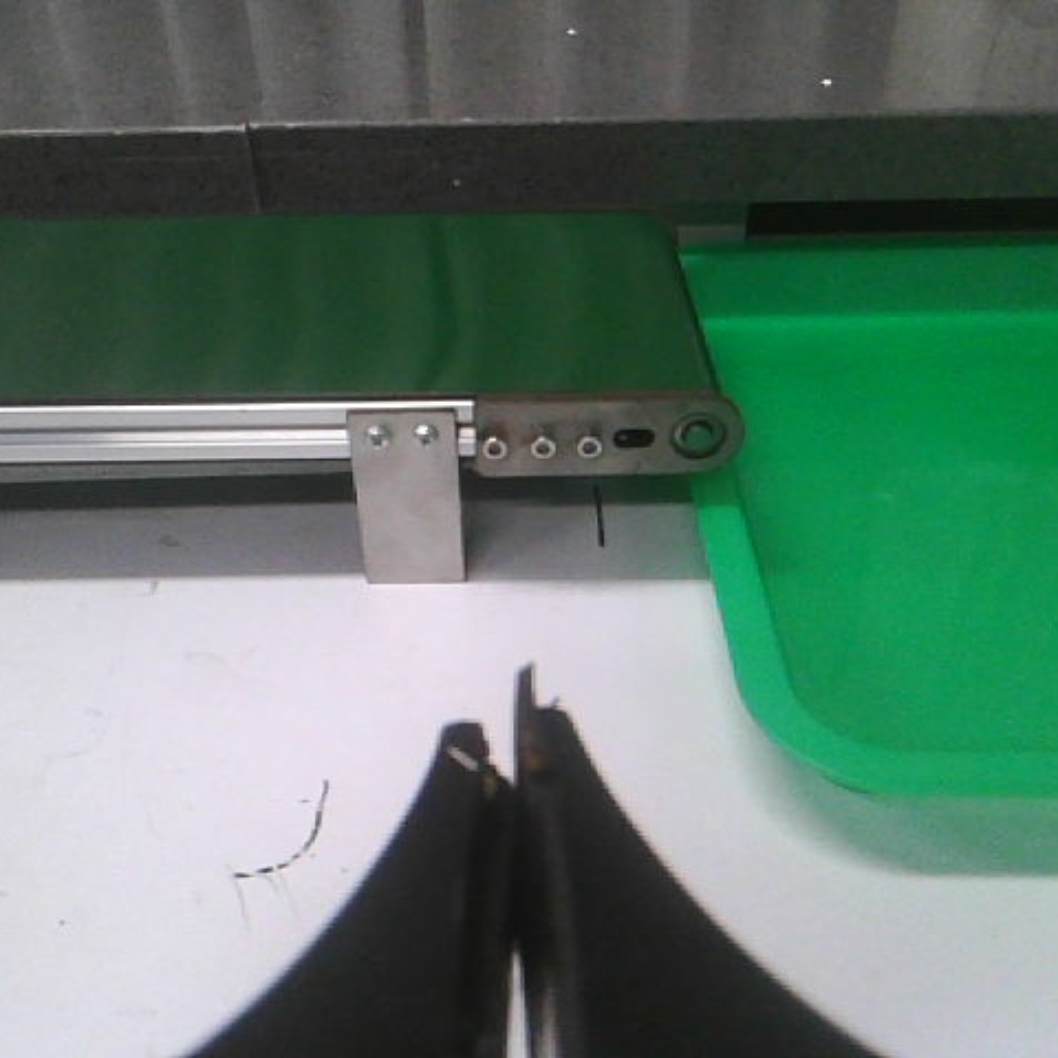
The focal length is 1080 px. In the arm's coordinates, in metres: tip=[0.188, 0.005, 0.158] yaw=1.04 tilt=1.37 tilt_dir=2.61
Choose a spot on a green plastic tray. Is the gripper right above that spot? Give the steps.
Green plastic tray: at (959, 508)
Going straight down, the gripper lands: below the image
Error right in the image ≈ 0.159 m
Error up in the image ≈ 0.248 m
Image right, in the arm's axes = (cos(yaw), sin(yaw)) = (cos(1.04), sin(1.04)) = (0.506, 0.862)
Image up, in the arm's axes = (-sin(yaw), cos(yaw)) = (-0.862, 0.506)
Move = error right * image right + error up * image up = 0.159 * (0.506, 0.862) + 0.248 * (-0.862, 0.506) = (-0.133, 0.263) m
Target = tip + move = (0.188, 0.005) + (-0.133, 0.263) = (0.055, 0.268) m
Distance to move = sqrt((-0.133)^2 + 0.263^2) = 0.295 m
Lined up (within 0.02 m)? 0.295 >= 0.02, so no
